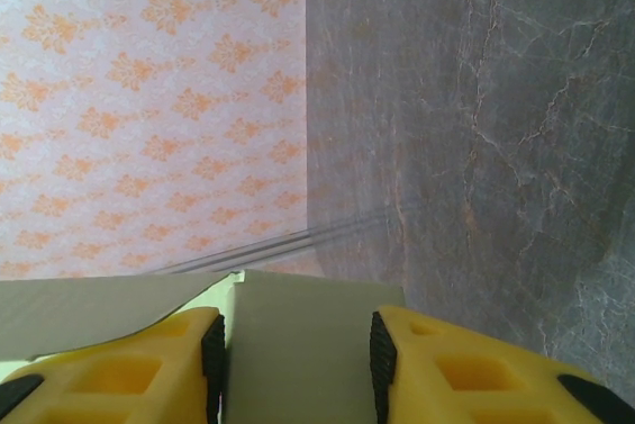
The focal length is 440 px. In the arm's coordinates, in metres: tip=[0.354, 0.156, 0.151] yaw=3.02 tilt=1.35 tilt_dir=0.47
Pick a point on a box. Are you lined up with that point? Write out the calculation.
Box: pixel (297, 328)
Spot straight below the gripper: (299, 327)
Offset right in the picture ≈ 0.000 m
Offset up in the picture ≈ 0.000 m
Picture right, in the arm's axes = (cos(yaw), sin(yaw)) = (cos(3.02), sin(3.02)) = (-0.993, 0.121)
Picture up, in the arm's axes = (-sin(yaw), cos(yaw)) = (-0.121, -0.993)
Move = offset right × picture right + offset up × picture up = 0.000 × (-0.993, 0.121) + 0.000 × (-0.121, -0.993) = (0.000, 0.000) m
New position = tip + move = (0.354, 0.156) + (0.000, 0.000) = (0.354, 0.156) m
Distance to move = √(0.000² + 0.000²) = 0.000 m
Lined up (within 0.02 m)? 0.000 < 0.02, so yes
